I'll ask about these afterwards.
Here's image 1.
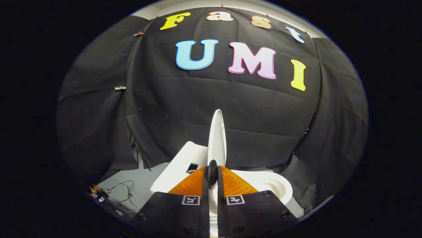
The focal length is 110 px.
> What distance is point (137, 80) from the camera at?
Approximately 73.6cm
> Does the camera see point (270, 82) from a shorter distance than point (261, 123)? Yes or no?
Yes
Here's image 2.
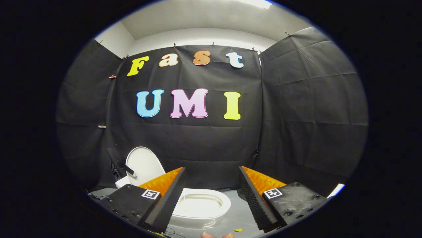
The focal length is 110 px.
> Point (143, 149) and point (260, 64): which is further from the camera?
Point (260, 64)
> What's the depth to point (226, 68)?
Approximately 102.4cm
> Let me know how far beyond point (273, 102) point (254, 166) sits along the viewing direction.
Approximately 13.9cm
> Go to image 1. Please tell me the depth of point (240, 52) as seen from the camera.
Approximately 62.4cm
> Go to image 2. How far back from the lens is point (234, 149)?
Approximately 101.0cm
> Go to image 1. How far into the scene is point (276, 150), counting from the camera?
Approximately 90.3cm
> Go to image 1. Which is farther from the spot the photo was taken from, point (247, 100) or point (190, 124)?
Point (190, 124)
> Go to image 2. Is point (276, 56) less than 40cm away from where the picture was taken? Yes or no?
No
